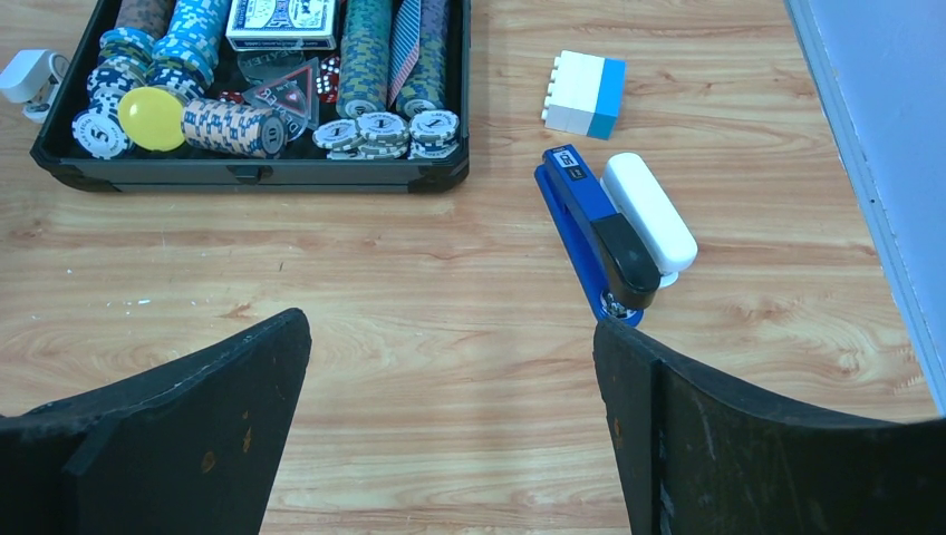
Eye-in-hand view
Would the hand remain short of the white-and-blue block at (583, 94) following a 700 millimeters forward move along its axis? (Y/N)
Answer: N
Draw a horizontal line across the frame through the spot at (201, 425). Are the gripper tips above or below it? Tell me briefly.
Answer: In the frame, the gripper tips are above the spot at (201, 425).
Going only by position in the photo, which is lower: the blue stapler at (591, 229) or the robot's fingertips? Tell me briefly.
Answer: The robot's fingertips are lower in the photo.
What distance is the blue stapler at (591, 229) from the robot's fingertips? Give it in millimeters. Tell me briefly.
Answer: 214 millimeters, roughly.
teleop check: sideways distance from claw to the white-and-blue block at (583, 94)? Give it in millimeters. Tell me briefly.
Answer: Probably 104 millimeters right.
